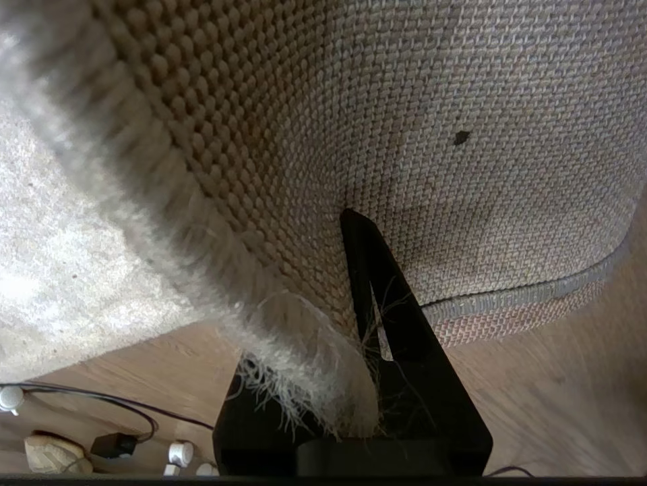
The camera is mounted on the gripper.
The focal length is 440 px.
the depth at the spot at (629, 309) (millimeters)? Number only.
418
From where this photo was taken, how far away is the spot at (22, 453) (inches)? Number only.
42.5
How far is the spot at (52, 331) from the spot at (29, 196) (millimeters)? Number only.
259
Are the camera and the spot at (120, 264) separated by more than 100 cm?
No
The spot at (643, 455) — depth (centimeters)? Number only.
63.1
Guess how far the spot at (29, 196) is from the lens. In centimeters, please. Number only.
34.8
